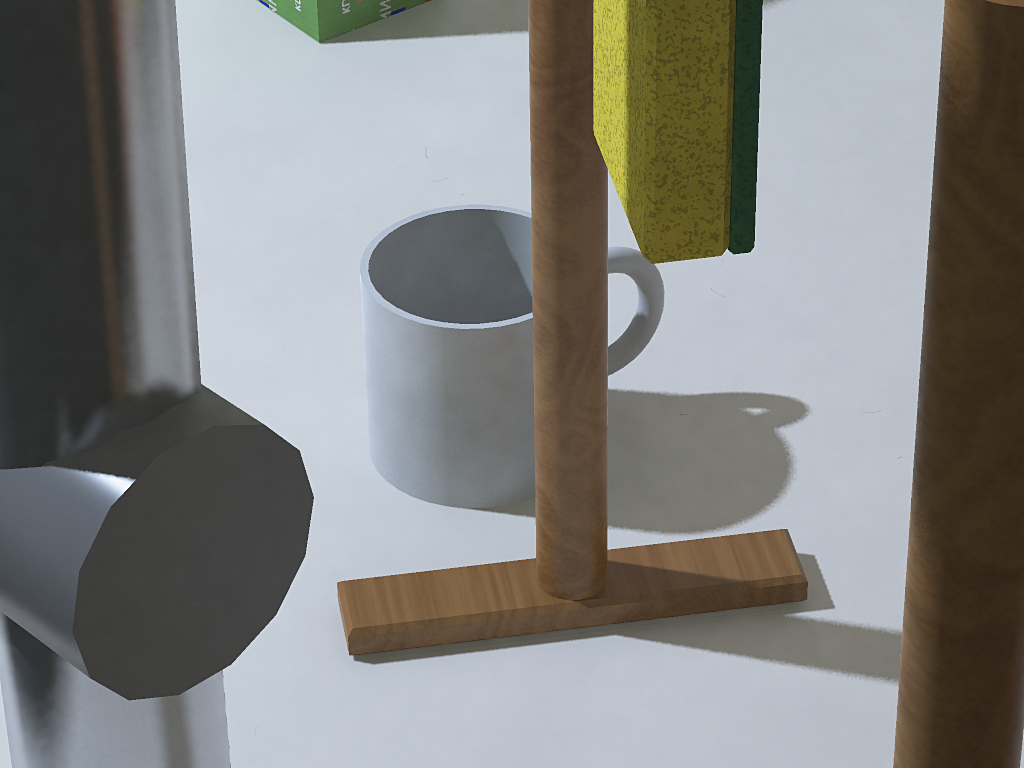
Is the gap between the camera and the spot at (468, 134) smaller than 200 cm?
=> yep
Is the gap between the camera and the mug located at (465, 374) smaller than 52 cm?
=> nope
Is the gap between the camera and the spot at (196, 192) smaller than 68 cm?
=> nope
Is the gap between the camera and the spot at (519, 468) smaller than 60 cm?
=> nope
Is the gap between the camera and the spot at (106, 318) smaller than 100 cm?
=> yep
